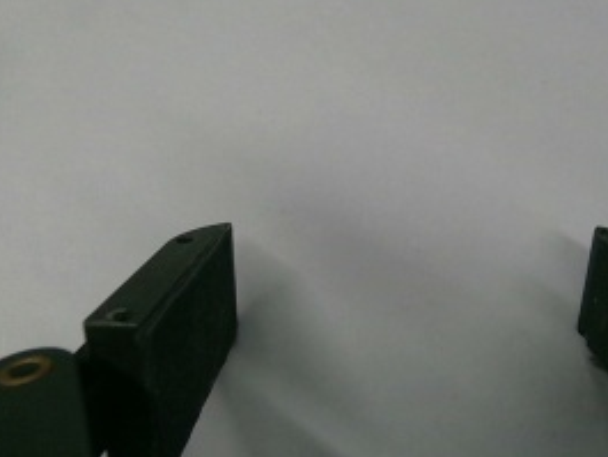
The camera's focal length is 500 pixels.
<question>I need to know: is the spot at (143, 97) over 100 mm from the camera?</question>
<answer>Yes.</answer>
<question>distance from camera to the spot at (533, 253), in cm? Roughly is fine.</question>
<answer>11 cm.</answer>
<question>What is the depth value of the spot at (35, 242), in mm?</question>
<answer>114 mm.</answer>
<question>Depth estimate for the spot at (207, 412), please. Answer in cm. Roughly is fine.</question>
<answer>10 cm.</answer>
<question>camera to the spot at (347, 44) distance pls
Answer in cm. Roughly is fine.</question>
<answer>14 cm.</answer>
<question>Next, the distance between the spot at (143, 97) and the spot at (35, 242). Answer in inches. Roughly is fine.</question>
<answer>2 in.</answer>
